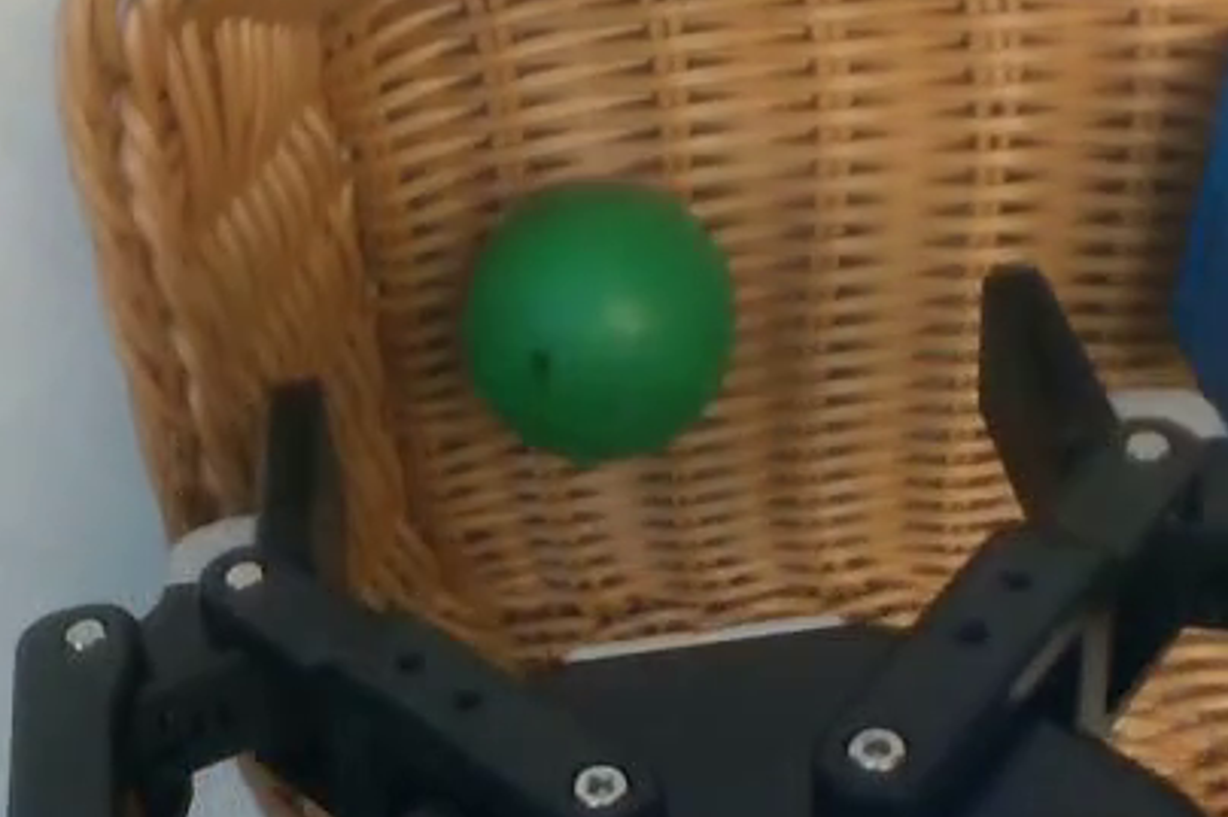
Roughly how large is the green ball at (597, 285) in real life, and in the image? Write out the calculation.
Actual span: about 4.3 cm
Opposite edges: (597, 183), (597, 460)
Span in the image = 460 - 183 = 277 px
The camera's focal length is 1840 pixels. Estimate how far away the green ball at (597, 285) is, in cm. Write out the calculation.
Depth = focal length * actual span / span in the image = 1840 * 4.3 / 277 = 28.6 cm
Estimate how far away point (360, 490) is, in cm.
32.9
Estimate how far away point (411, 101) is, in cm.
29.7
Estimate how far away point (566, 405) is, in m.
0.291
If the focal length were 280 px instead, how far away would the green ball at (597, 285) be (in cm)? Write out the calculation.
Depth = focal length * actual span / span in the image = 280 * 4.3 / 277 = 4.3 cm
